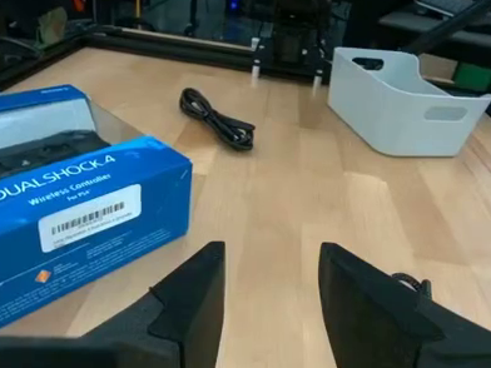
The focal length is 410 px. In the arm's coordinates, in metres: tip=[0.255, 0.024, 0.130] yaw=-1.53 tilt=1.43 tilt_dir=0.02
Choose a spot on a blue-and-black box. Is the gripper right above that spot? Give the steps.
Blue-and-black box: at (19, 224)
Spot straight below the gripper: below the picture
Gap right in the picture ≈ -0.117 m
Gap up in the picture ≈ 0.093 m
Picture right, in the arm's axes = (cos(yaw), sin(yaw)) = (cos(-1.53), sin(-1.53)) = (0.041, -0.999)
Picture up, in the arm's axes = (-sin(yaw), cos(yaw)) = (0.999, 0.041)
Move = gap right × picture right + gap up × picture up = -0.117 × (0.041, -0.999) + 0.093 × (0.999, 0.041) = (0.088, 0.121) m
Target = tip + move = (0.255, 0.024) + (0.088, 0.121) = (0.343, 0.145) m
Distance to move = √(0.088² + 0.121²) = 0.150 m
Lined up (within 0.02 m)? 0.150 ≥ 0.02, so no
